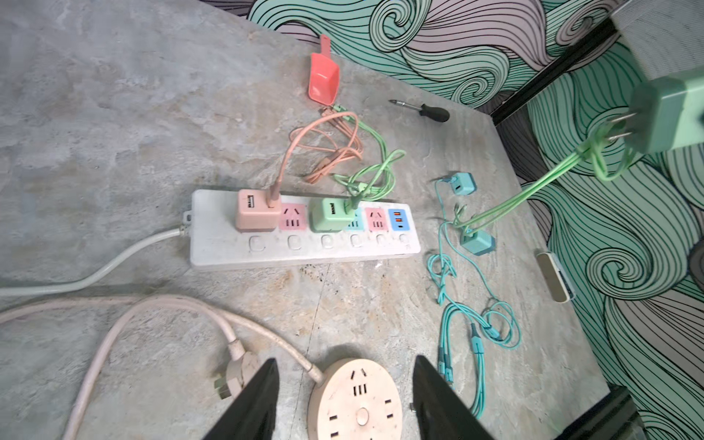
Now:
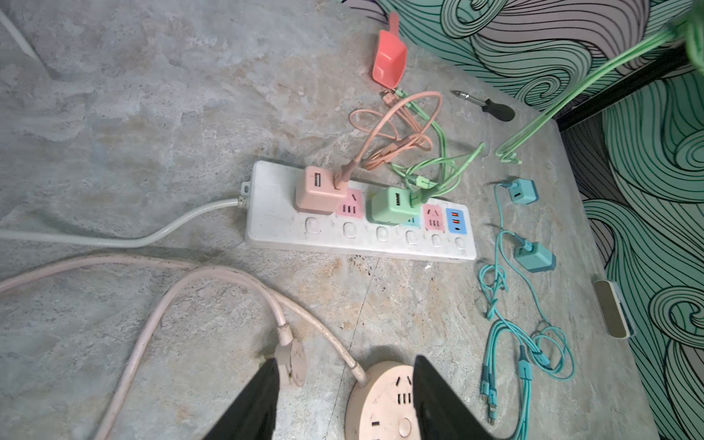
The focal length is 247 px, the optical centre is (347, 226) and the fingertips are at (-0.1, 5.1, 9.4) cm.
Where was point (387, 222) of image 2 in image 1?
[329, 230]
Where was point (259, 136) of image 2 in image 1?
[199, 165]
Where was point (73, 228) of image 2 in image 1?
[4, 281]
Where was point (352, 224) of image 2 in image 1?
[297, 237]
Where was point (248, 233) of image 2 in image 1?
[191, 259]
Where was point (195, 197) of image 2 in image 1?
[136, 232]
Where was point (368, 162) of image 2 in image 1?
[308, 177]
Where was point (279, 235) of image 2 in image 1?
[224, 257]
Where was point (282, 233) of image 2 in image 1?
[226, 254]
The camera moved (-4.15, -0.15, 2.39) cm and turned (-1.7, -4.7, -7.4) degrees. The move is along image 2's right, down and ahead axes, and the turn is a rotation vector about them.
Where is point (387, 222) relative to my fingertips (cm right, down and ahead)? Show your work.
In image 1: (329, 230)
Lens distortion: small
Corrected for the turn = (329, 230) rotated by (1.7, 4.7, 7.4) degrees = (349, 222)
Parallax in x = 349 - 387 = -38 px
Pixels from centre = 349 - 347 = 2 px
Depth = (focal length × move right - pixels from centre × move ahead) / parallax = (247 × (-4.15) - 2 × 2.39) / (-38) = (-1025.05 - 4.78) / (-38) = -1029.83 / (-38) = 27.1 cm
Right of the camera = (x - centre x) × depth / focal length = (387 - 347) × 27.1 / 247 = 4.4 cm
Down from the camera = (y - centre y) × depth / focal length = (222 - 226) × 27.1 / 247 = -0.4 cm
From the fingertips = (right, down, depth) - fingertips = (4.4, -0.4, 27.1) - (-0.1, 5.1, 9.4) = (4.5, -5.5, 17.7) cm
Between the fingers? no
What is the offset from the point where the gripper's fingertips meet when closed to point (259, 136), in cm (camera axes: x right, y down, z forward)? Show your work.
In image 1: (199, 165)
Lens distortion: small
Corrected for the turn = (199, 165) rotated by (1.7, 4.7, 7.4) degrees = (233, 143)
Parallax in x = 233 - 259 = -26 px
Pixels from centre = 233 - 347 = -114 px
Depth = (focal length × move right - pixels from centre × move ahead) / parallax = (247 × (-4.15) - (-114) × 2.39) / (-26) = (-1025.05 - (-272.46)) / (-26) = -752.59 / (-26) = 28.9 cm
Right of the camera ≈ -10.3 cm
Down from the camera ≈ -9.8 cm
From the fingertips = (right, down, depth) - fingertips = (-10.3, -9.8, 28.9) - (-0.1, 5.1, 9.4) = (-10.2, -14.9, 19.5) cm
Between the fingers? no
